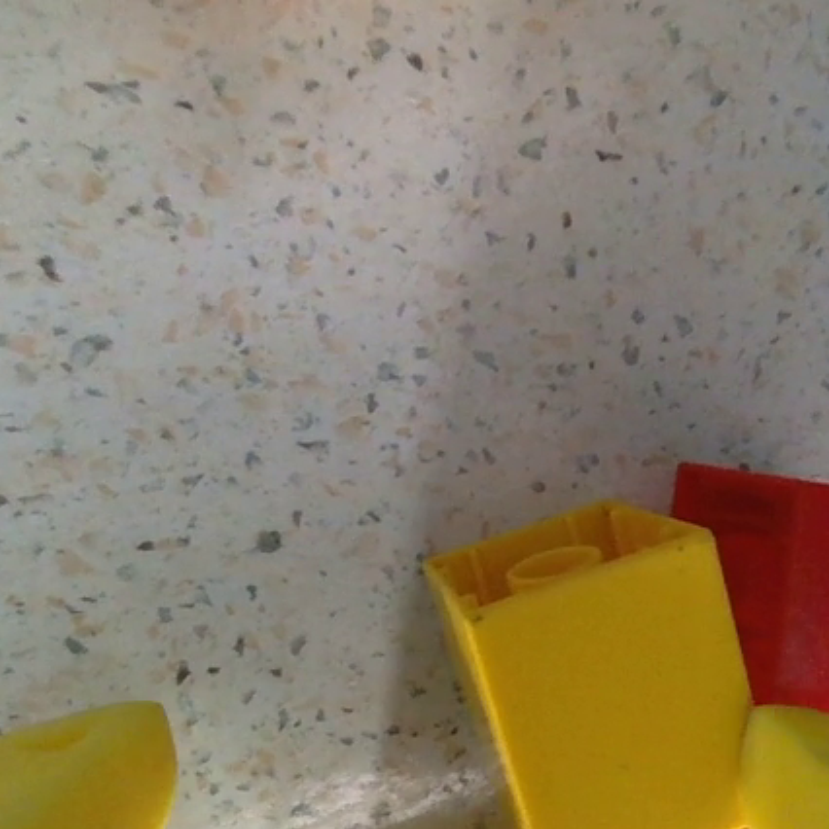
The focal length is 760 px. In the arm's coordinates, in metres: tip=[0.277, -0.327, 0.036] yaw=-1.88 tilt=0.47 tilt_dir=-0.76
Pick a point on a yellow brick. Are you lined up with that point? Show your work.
Yellow brick: pixel (610, 720)
Going straight down, the gripper lands at: (420, 680)
Error right in the picture ≈ 0.017 m
Error up in the picture ≈ 0.005 m (as if seen from straight overhead; perspective puts the point's pixel below the landing spot)
Picture right, in the arm's axes = (cos(yaw), sin(yaw)) = (cos(-1.88), sin(-1.88)) = (-0.304, -0.953)
Picture up, in the arm's axes = (-sin(yaw), cos(yaw)) = (0.953, -0.304)
Move = error right × picture right + error up × picture up = 0.017 × (-0.304, -0.953) + 0.005 × (0.953, -0.304) = (0.000, -0.018) m
New position = tip + move = (0.277, -0.327) + (0.000, -0.018) = (0.277, -0.345) m
Distance to move = √(0.000² + (-0.018)²) = 0.018 m
Lined up (within 0.02 m)? 0.018 < 0.02, so yes
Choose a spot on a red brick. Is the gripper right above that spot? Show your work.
Red brick: pixel (814, 596)
Going straight down, the gripper lands at: (420, 680)
Error right in the picture ≈ 0.044 m
Error up in the picture ≈ 0.018 m
Picture right, in the arm's axes = (cos(yaw), sin(yaw)) = (cos(-1.88), sin(-1.88)) = (-0.304, -0.953)
Picture up, in the arm's axes = (-sin(yaw), cos(yaw)) = (0.953, -0.304)
Move = error right × picture right + error up × picture up = 0.044 × (-0.304, -0.953) + 0.018 × (0.953, -0.304) = (0.004, -0.047) m
New position = tip + move = (0.277, -0.327) + (0.004, -0.047) = (0.281, -0.374) m
Distance to move = √(0.004² + (-0.047)²) = 0.047 m
Lined up (within 0.02 m)? 0.047 ≥ 0.02, so no
